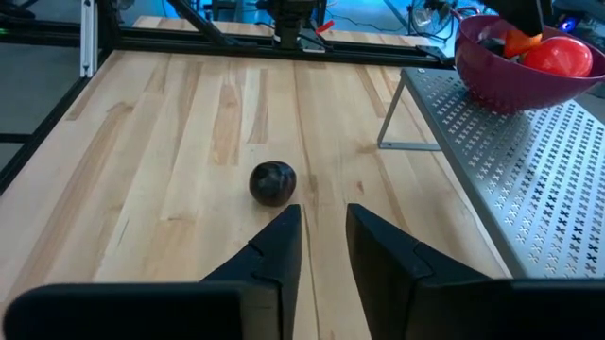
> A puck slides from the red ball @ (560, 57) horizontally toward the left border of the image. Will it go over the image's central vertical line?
yes
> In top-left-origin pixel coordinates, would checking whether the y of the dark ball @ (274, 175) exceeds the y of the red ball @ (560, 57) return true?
yes
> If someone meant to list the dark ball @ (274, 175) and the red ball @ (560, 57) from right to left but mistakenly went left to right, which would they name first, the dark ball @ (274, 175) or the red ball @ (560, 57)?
the dark ball
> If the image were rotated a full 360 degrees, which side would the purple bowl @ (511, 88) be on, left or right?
right
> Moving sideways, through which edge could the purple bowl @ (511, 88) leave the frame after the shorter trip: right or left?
right
